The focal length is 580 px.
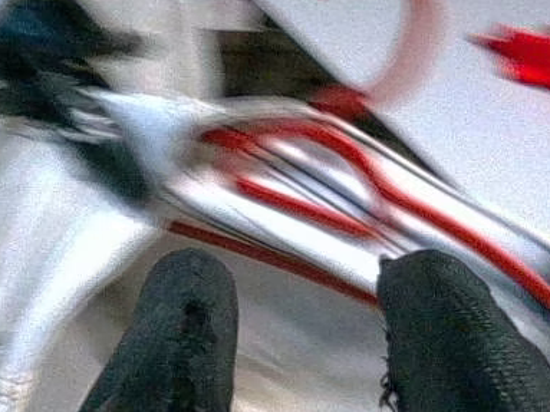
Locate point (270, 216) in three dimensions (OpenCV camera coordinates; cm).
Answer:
(-0.1, 0.4, 22.2)

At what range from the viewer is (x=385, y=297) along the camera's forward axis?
0.10 meters

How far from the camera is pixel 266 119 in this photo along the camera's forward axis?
8.97 inches

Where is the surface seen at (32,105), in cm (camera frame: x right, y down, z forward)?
(-10.3, -4.3, 24.9)

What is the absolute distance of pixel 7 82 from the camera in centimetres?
25.3

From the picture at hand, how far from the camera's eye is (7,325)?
0.24 metres

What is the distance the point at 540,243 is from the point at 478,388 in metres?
0.18

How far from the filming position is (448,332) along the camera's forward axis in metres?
0.07

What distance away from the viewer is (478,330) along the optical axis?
71mm

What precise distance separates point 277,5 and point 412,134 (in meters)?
0.29

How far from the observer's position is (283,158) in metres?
0.23

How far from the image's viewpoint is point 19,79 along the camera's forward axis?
0.25m

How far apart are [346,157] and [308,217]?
0.102 ft

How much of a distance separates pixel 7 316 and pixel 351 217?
0.15 metres

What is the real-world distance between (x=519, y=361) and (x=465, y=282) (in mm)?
19

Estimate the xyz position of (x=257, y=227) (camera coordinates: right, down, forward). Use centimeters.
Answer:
(-0.6, 0.8, 21.8)

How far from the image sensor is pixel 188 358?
0.07 m
